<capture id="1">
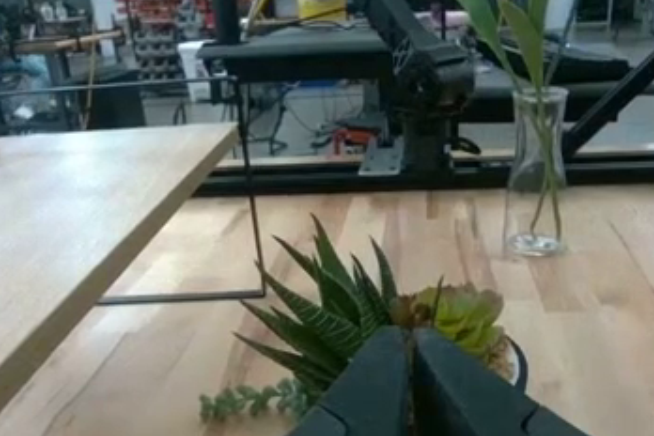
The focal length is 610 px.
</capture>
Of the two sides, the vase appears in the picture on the right.
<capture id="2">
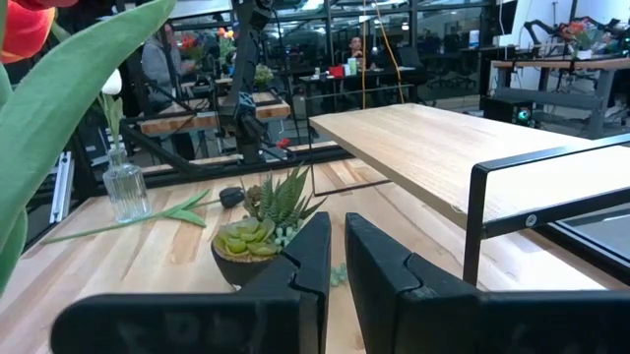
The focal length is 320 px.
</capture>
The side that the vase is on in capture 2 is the left.
